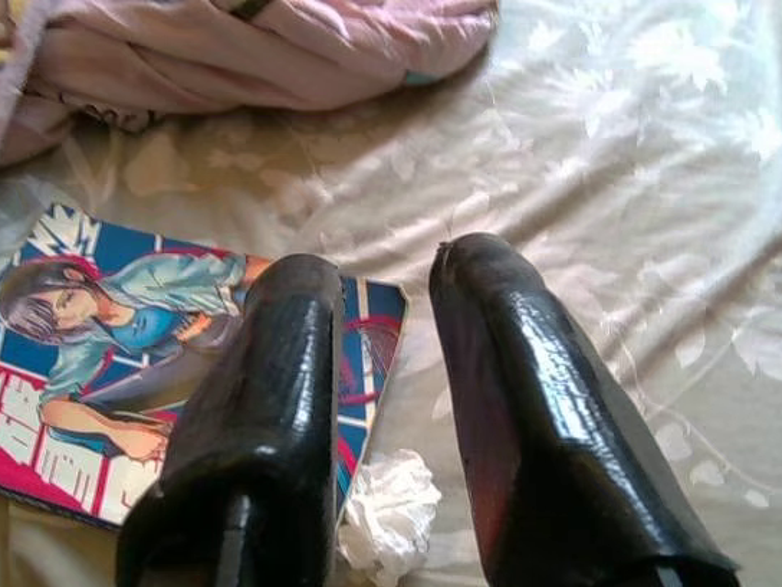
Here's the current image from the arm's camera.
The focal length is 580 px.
How big is the tissue wad along its longest side? A rough figure will do. Say it as you would aloud.
Six centimetres
What's the grasp width for the tissue wad? A rough figure will do. Say it as you would aloud.
Four centimetres
What is the distance between the camera and the tissue wad? A rough figure will do. Say it as you would aloud.
Twenty-five centimetres
